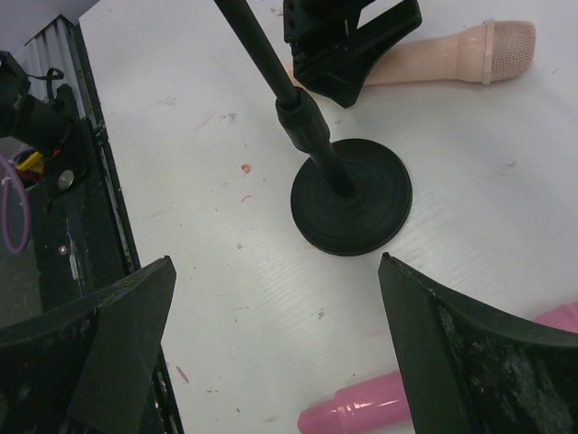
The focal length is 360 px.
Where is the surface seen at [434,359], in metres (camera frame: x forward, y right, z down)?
(0.094, 0.038, 0.038)

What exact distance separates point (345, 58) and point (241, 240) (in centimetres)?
19.3

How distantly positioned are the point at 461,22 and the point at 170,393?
454mm

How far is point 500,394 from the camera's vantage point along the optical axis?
0.065 metres

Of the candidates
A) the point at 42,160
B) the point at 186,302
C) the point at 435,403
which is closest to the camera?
the point at 435,403

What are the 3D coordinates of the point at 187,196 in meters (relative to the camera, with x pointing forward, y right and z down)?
(0.409, -0.115, -0.023)

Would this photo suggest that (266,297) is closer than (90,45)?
Yes

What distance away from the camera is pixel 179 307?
0.366 meters

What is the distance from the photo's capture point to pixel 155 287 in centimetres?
12.9

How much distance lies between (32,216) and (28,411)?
1.759 feet

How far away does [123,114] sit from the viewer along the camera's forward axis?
0.501 meters

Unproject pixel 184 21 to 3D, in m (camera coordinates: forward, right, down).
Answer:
(0.516, -0.151, -0.281)

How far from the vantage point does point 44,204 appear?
19.65 inches

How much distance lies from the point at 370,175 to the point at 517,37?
6.02 inches

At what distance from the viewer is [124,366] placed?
4.11 inches

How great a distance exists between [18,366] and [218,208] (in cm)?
32.6

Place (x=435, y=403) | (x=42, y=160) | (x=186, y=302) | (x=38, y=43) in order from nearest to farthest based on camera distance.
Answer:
(x=435, y=403), (x=186, y=302), (x=42, y=160), (x=38, y=43)

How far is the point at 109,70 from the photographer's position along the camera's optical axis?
21.62 inches

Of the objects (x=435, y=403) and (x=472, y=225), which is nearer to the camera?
(x=435, y=403)

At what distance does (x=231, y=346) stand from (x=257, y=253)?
89 mm

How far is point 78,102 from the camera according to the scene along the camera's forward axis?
551 millimetres

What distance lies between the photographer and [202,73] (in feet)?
1.526

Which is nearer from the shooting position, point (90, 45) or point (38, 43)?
point (90, 45)
